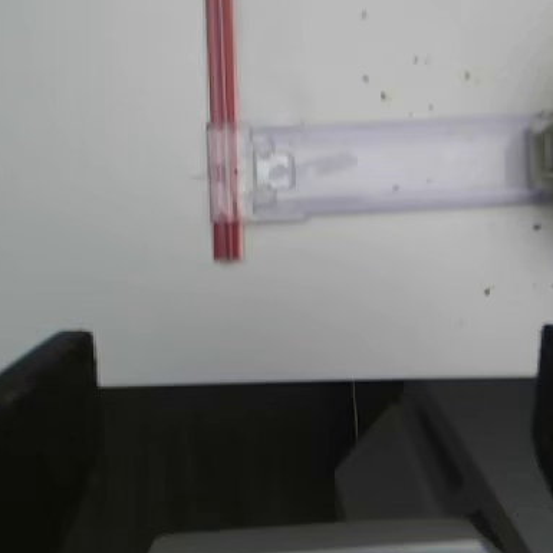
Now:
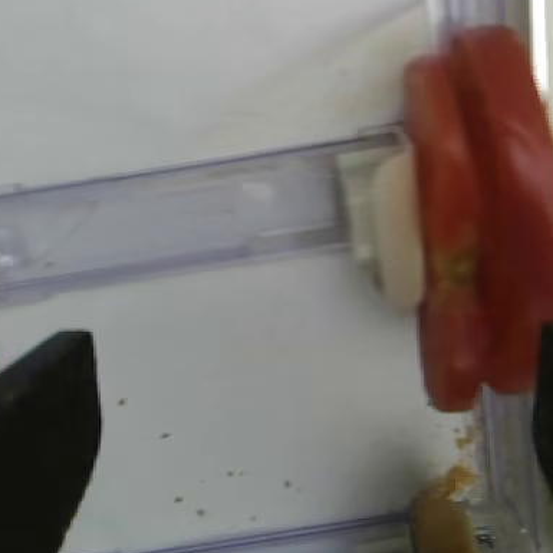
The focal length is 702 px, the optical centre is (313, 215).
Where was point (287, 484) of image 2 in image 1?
[464, 70]
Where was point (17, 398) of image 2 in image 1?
on the gripper
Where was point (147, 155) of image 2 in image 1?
out of view
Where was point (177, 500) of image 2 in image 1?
[360, 74]
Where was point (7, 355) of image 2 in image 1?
out of view
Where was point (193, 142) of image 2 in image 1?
out of view
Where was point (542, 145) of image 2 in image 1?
out of view
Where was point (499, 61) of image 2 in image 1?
out of view
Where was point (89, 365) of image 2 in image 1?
on the gripper
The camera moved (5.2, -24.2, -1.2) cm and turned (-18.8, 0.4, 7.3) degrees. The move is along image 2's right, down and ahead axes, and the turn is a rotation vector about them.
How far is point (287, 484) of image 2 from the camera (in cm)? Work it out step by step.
In image 1: (464, 70)
Lens distortion: small
Corrected for the turn = (464, 70) rotated by (18.8, -0.4, -7.3) degrees = (441, -219)
Shift in y = -219 - 484 = -703 px
Pixels from centre = -219 - 215 = -434 px
Depth = (focal length * move down - pixels from centre * move ahead) / shift = (702 * (-24.2) - (-434) * (-1.2)) / (-703) = (-16988.4 - 520.8) / (-703) = -17509.2 / (-703) = 24.9 cm
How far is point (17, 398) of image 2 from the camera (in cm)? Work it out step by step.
In image 1: it moves with the camera, so can't triangulate
Estimated depth: about 9.2 cm
